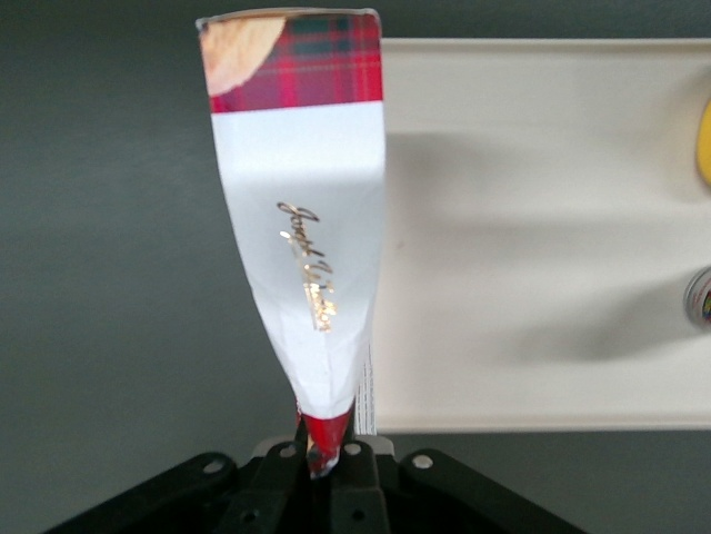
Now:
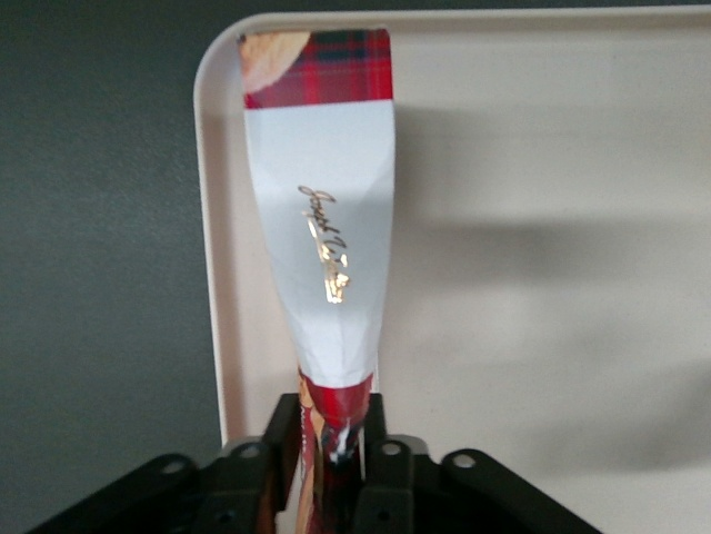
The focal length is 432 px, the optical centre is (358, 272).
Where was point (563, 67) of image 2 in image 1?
[541, 77]
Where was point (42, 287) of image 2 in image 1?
[176, 223]
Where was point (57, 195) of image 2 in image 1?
[189, 158]
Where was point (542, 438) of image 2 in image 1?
[518, 339]
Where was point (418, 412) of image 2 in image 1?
[431, 317]
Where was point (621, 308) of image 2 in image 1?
[576, 248]
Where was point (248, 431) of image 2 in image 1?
hidden
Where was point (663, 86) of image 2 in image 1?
[610, 92]
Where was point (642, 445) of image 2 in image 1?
[588, 346]
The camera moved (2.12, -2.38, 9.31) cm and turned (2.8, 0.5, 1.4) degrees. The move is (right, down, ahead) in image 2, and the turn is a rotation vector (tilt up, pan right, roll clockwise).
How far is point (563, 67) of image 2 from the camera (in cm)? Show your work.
In image 1: (541, 77)
Lens distortion: small
Corrected for the turn = (541, 77) rotated by (-2.8, -0.5, -1.4) degrees = (528, 98)
Disparity in x = 528 − 563 = -35 px
Pixels from centre = 528 − 358 = 170 px
Depth = (focal length × move right − pixels from centre × move ahead) ÷ disparity = (432 × 2.12 − 170 × 9.31) ÷ (-35) = (915.84 − 1582.7) ÷ (-35) = -666.86 ÷ (-35) = 19.1 cm
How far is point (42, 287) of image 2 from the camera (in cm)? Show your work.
In image 1: (176, 223)
Lens distortion: small
Corrected for the turn = (176, 223) rotated by (-2.8, -0.5, -1.4) degrees = (171, 249)
Disparity in x = 171 − 42 = 129 px
Pixels from centre = 171 − 358 = -187 px
Depth = (focal length × move right − pixels from centre × move ahead) ÷ disparity = (432 × 2.12 − (-187) × 9.31) ÷ 129 = (915.84 − (-1740.97)) ÷ 129 = 2656.81 ÷ 129 = 20.6 cm
